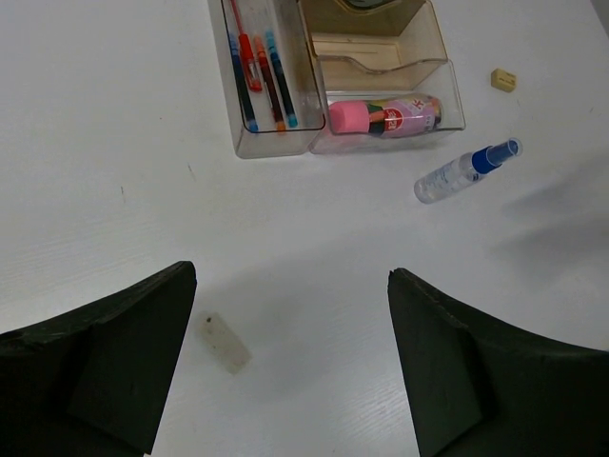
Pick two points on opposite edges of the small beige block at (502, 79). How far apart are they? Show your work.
Physical size ≈ 3.9 cm
Edge pixels: (491, 75), (516, 86)
Size in the image = √((516 - 491)² + (86 - 75)²) = 27 px
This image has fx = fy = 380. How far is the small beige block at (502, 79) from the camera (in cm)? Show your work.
Distance from the camera = focal length · physical size / size in the image = 380 · 3.9 / 27 = 54.9 cm
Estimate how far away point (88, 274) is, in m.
0.313
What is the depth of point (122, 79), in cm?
35.7
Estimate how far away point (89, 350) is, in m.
0.080
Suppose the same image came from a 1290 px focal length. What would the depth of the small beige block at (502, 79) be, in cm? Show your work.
Distance from the camera = focal length · physical size / size in the image = 1290 · 3.9 / 27 = 186.3 cm
